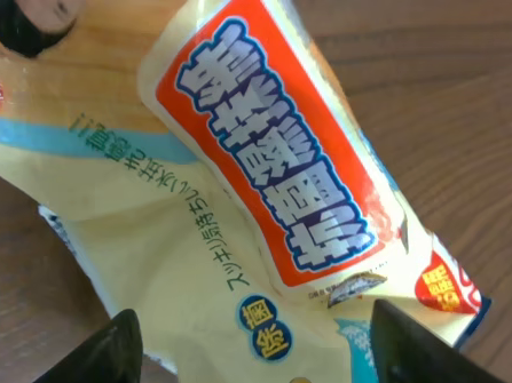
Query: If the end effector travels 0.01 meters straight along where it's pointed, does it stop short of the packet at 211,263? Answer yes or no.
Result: yes
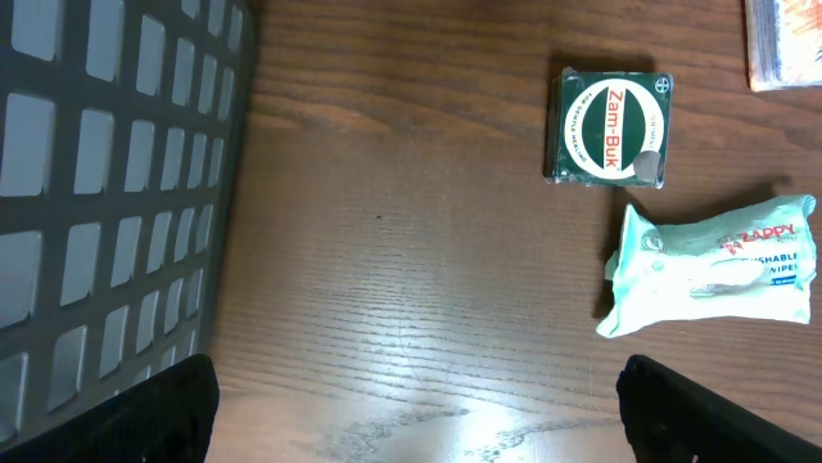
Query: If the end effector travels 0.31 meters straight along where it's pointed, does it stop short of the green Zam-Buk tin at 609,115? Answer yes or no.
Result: no
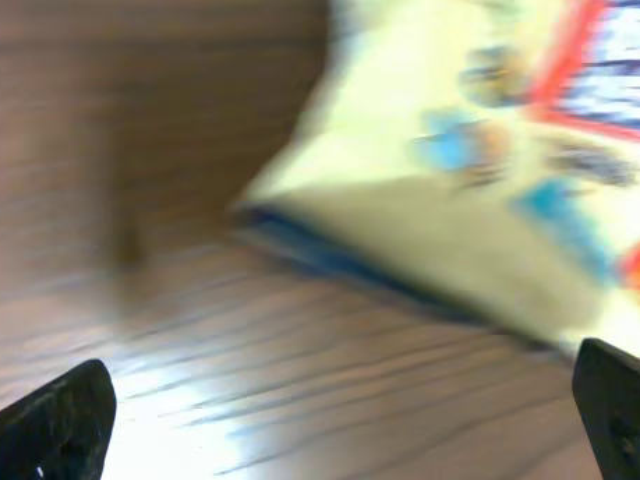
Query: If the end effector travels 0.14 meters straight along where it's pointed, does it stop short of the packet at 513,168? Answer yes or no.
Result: no
